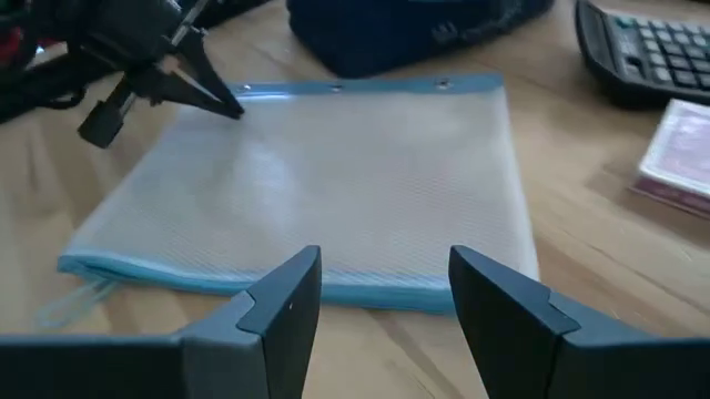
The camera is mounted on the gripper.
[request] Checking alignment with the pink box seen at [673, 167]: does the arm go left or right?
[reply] right
